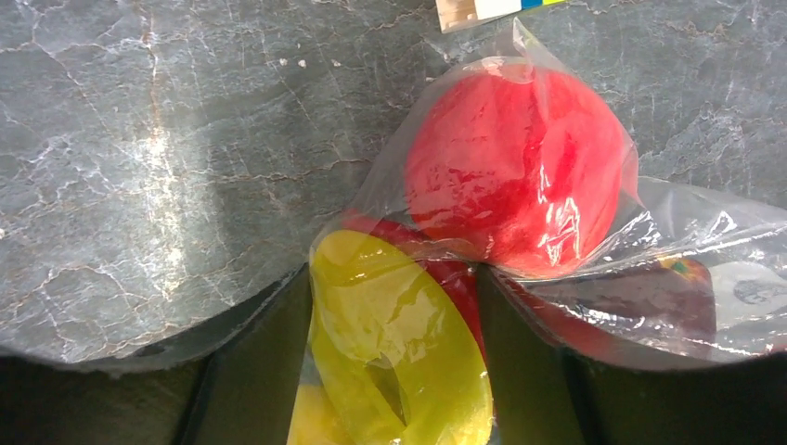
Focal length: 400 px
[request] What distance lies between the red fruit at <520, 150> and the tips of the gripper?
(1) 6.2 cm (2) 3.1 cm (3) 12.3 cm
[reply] 1
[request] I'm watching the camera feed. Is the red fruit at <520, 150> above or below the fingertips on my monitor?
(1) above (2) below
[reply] 1
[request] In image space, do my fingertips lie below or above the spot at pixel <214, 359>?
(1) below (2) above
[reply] 2
